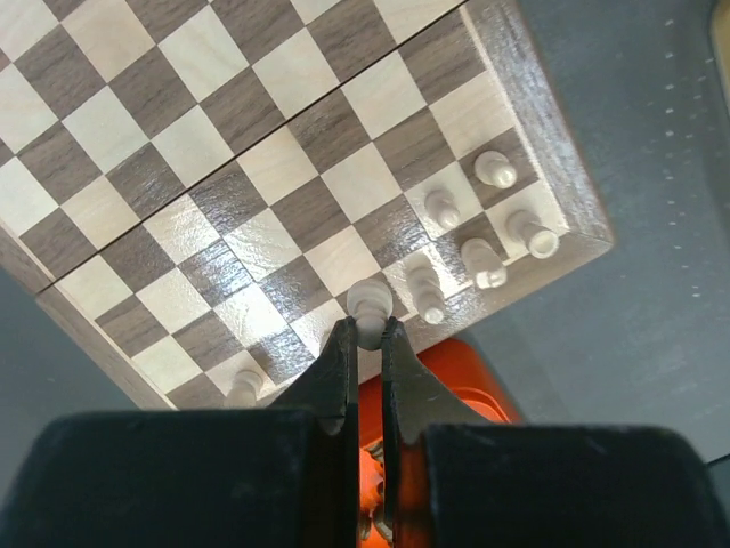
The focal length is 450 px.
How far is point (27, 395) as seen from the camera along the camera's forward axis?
29.8cm

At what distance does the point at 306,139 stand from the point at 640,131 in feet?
0.585

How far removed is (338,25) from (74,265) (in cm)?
18.3

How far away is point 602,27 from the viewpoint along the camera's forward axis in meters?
0.220

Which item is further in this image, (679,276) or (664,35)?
(679,276)

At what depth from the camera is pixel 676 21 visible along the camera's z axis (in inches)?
8.61

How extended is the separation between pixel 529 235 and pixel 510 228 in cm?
2.1

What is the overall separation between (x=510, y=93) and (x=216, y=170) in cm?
14.6

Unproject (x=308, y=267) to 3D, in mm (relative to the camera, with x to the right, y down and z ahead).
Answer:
(-33, -4, 238)

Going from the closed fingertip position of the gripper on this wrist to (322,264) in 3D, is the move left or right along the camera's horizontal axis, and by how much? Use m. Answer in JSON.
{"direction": "left", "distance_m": 0.027}

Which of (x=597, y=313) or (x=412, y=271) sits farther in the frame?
(x=597, y=313)

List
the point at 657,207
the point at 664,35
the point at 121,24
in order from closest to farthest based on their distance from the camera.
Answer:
the point at 121,24 → the point at 664,35 → the point at 657,207

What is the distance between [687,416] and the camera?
0.304 m

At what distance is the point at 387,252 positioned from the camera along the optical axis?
235 mm

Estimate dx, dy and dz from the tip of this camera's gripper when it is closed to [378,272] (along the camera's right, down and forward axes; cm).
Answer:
(0.3, -2.0, 9.0)

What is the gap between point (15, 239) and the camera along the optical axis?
0.232 meters

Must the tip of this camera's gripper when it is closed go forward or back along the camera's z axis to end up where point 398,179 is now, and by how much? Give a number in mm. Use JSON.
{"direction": "forward", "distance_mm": 72}

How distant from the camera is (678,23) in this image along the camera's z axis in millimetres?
219

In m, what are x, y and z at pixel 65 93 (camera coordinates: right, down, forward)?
(-0.143, -0.085, 0.207)

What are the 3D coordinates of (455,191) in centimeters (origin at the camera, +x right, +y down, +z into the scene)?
(4.3, -4.2, 22.4)

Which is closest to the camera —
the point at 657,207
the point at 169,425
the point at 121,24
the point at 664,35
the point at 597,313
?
the point at 169,425

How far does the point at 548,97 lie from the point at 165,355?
24.5 cm

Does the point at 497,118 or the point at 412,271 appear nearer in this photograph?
the point at 497,118

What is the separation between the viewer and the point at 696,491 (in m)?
0.031

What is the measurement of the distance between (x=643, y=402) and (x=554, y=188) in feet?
0.582

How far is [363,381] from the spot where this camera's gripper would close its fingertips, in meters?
0.056

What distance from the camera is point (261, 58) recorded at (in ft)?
0.661
